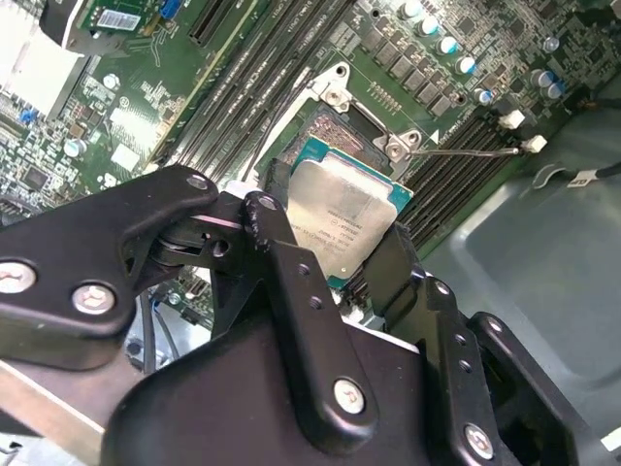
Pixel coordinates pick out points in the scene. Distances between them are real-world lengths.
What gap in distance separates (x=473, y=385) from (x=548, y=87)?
194 millimetres

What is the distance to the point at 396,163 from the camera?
229 millimetres

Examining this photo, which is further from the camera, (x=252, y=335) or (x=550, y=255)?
(x=550, y=255)

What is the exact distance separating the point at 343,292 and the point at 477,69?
0.155m

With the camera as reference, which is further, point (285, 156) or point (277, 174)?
point (285, 156)

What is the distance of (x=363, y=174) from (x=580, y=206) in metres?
0.123

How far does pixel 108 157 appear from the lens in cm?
22.6

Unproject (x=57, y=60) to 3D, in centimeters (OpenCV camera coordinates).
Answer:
(-13.0, -8.8, 19.6)

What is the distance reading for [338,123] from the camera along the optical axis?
0.218m

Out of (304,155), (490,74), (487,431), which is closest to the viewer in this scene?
(487,431)

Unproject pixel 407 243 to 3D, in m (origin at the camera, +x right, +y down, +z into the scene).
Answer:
(0.035, 0.004, 0.139)

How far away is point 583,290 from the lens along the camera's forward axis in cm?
15.7

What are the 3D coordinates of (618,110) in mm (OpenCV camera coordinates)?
(160, -63, 197)

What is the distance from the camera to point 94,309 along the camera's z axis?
58 mm

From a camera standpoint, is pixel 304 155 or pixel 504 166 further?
pixel 504 166

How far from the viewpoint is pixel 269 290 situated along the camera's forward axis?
3.24 inches

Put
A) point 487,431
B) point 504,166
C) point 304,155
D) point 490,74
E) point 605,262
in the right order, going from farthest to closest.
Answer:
point 504,166 > point 490,74 > point 605,262 > point 304,155 > point 487,431

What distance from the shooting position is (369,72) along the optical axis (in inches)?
8.24

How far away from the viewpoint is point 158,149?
203 millimetres

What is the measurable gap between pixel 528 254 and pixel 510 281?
16 millimetres

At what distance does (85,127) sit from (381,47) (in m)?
0.171

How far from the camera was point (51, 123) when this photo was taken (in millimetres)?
217

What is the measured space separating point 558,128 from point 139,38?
24.1 cm
